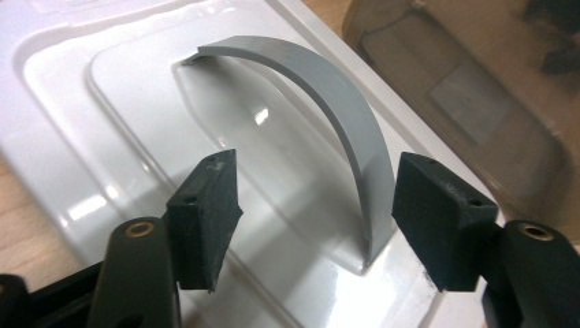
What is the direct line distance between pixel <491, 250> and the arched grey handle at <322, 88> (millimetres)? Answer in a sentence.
The Euclidean distance from pixel <491, 250> to the arched grey handle at <322, 88> measures 65 mm.
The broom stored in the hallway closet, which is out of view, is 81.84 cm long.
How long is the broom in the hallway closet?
81.84 cm
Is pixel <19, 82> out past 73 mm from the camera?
Yep
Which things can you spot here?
I can see a white plastic lid with a grey arched handle, a clear brownish container, a wooden surface and two black gripper fingers.
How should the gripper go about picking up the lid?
Close the fingers gently on the arched handle and lift slowly, keeping the lid level.
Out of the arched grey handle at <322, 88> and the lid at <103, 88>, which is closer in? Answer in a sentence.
The nearer to the camera, of the arched grey handle at <322, 88> and the lid at <103, 88>, is the arched grey handle.
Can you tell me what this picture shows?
A robot gripper's black fingers are open on either side of a curved grey handle on a white plastic lid.
